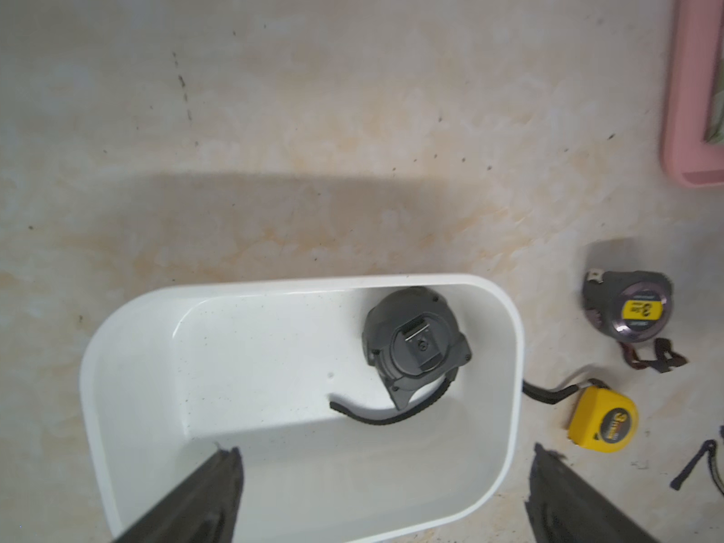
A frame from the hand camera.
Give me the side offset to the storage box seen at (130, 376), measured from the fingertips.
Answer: 0.133 metres to the left to line up with the storage box.
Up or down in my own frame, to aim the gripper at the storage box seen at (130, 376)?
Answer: In the tool frame, pointing straight at the storage box seen at (130, 376) requires the gripper to move down.
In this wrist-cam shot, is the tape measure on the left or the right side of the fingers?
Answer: Right for the tape measure.
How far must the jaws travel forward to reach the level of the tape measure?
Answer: About 0.105 metres along the axis.
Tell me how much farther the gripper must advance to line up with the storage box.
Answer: Something like 0.065 metres.
